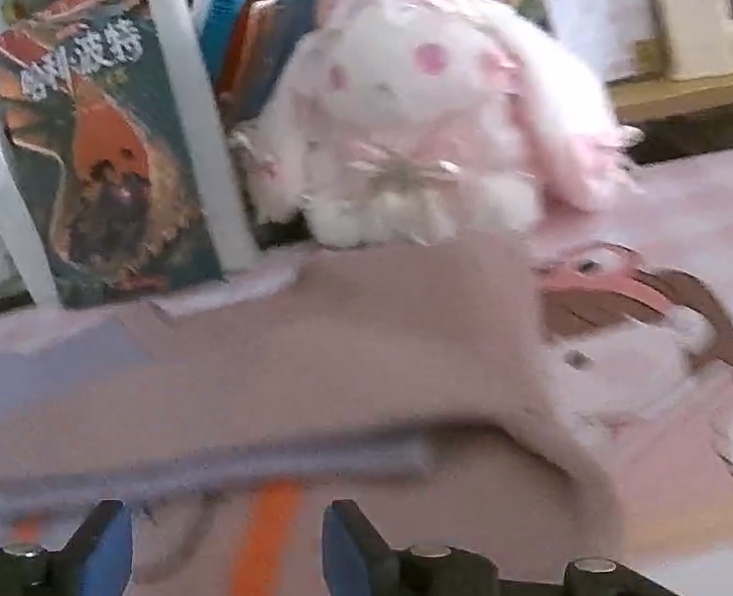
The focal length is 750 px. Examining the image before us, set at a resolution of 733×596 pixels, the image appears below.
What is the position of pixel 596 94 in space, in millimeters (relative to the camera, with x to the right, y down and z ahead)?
(145, -124, 440)

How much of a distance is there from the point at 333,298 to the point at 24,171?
0.966ft

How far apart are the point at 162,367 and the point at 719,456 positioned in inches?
11.03

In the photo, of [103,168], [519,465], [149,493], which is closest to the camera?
[519,465]

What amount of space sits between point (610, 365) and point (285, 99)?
28.0 cm

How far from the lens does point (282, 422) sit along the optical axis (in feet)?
1.021

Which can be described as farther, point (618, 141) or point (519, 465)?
point (618, 141)

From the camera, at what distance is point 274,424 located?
0.310m

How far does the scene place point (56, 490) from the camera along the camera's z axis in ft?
1.046

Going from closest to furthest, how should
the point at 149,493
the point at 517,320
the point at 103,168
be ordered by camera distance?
the point at 149,493 < the point at 517,320 < the point at 103,168

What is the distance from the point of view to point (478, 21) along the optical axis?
0.419 meters

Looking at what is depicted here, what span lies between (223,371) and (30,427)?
0.359ft

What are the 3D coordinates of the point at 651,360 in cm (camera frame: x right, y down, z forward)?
(12.6, 2.5, 31.4)

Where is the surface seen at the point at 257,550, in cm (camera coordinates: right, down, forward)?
(-3.9, 9.3, 26.7)

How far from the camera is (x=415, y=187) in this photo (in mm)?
453

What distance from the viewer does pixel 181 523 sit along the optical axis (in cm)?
29.0

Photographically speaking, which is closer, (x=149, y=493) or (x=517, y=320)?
(x=149, y=493)

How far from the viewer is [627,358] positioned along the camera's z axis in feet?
1.053

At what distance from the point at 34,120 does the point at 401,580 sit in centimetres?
53.0

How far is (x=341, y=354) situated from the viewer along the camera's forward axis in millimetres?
347

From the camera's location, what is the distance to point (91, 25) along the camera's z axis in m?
0.480

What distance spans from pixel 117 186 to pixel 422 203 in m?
0.220

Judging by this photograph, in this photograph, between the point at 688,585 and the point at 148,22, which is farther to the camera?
the point at 148,22
